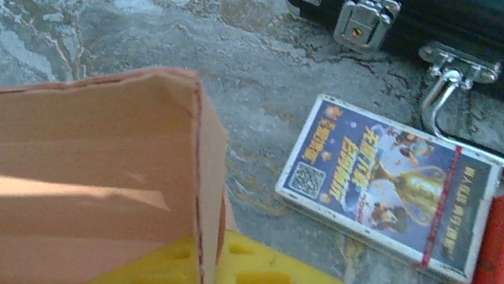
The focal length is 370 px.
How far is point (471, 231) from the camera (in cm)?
16.0
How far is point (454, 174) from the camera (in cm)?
17.1
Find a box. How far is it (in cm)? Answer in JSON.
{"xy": [408, 193], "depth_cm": 17.0}
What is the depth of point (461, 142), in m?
0.19
